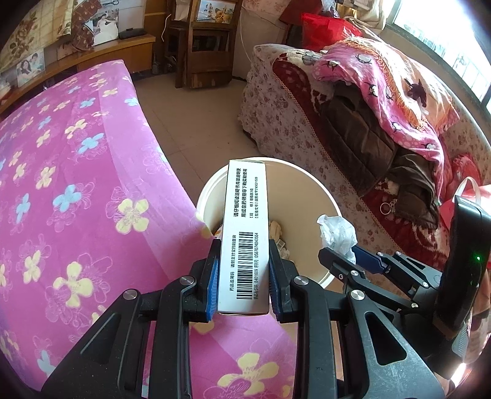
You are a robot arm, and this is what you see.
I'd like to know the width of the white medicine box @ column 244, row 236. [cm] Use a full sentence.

The width of the white medicine box @ column 244, row 236 is 2.7cm.

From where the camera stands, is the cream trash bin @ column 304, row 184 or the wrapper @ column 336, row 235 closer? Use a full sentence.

Of the cream trash bin @ column 304, row 184 and the wrapper @ column 336, row 235, the camera is closer to the wrapper.

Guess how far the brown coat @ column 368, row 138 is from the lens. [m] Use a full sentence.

Seen from the camera, the brown coat @ column 368, row 138 lies at a depth of 0.413m.

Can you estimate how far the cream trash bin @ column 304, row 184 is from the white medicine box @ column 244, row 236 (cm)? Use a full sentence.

The actual distance between the white medicine box @ column 244, row 236 and the cream trash bin @ column 304, row 184 is close to 30.1cm.

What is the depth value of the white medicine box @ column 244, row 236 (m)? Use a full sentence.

The camera is separated from the white medicine box @ column 244, row 236 by 0.105m.

